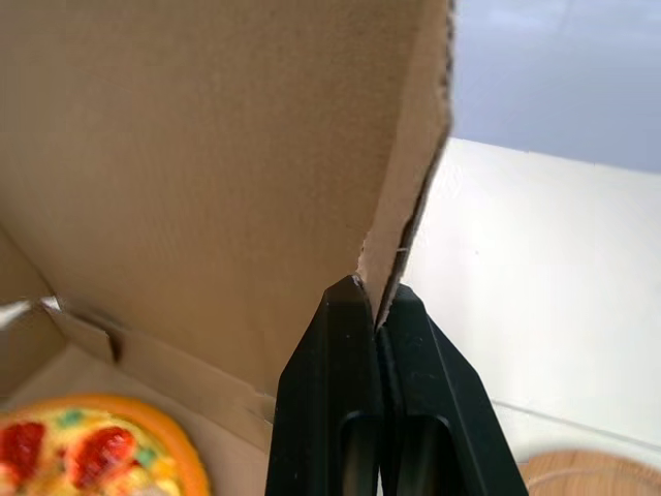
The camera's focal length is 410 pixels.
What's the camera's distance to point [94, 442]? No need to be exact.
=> Roughly 22 cm.
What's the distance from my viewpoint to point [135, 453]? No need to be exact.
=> Roughly 22 cm.
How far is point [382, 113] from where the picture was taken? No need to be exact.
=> Roughly 8 cm.
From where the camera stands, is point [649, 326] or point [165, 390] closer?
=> Point [165, 390].
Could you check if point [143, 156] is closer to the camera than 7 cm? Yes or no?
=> No.
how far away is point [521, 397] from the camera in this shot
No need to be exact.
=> Roughly 28 cm.
